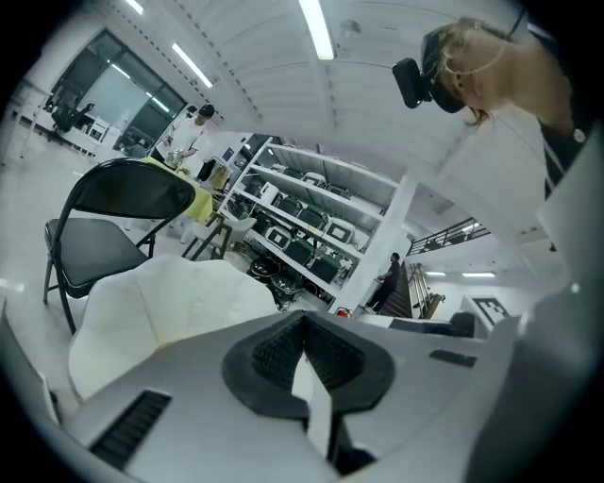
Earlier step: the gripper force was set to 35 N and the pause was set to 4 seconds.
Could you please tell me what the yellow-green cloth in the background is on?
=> The yellow-green cloth is draped over a table.
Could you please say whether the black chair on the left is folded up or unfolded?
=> The black chair is unfolded.
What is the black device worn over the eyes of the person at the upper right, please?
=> A headset
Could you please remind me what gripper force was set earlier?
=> 35 N
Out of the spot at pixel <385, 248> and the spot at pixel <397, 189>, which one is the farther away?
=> the spot at pixel <385, 248>
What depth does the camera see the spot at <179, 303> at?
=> about 0.43 m
